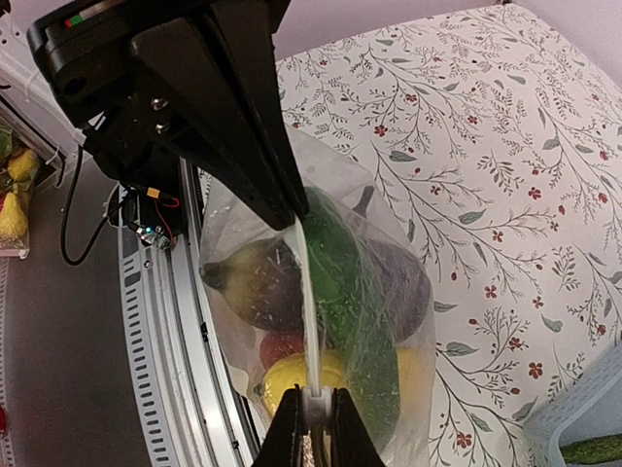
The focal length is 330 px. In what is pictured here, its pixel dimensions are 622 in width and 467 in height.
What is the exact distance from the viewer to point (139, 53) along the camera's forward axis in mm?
75

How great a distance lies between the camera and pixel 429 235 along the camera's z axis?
1.095 feet

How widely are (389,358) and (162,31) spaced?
5.55 inches

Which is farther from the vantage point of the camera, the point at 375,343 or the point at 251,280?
the point at 251,280

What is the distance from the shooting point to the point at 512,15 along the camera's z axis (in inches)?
18.80

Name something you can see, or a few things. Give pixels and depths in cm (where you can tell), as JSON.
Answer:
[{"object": "dark eggplant", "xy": [398, 282]}, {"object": "green cucumber", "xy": [341, 272], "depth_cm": 12.6}, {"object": "zipper", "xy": [309, 312]}]

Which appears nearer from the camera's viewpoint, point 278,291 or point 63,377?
point 278,291

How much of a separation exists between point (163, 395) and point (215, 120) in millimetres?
337

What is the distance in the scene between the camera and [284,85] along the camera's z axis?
1.587 feet

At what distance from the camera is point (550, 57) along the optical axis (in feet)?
1.35

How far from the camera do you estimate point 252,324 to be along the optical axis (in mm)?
149

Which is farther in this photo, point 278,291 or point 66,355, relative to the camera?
point 66,355

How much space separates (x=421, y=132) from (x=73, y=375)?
569mm

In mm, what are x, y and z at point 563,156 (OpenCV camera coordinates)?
(324, -98, 336)

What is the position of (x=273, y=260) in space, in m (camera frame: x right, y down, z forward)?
(-0.017, 0.012, 0.144)

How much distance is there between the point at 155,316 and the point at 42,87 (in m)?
0.30

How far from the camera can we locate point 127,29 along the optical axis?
0.07 m

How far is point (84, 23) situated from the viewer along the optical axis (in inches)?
2.67
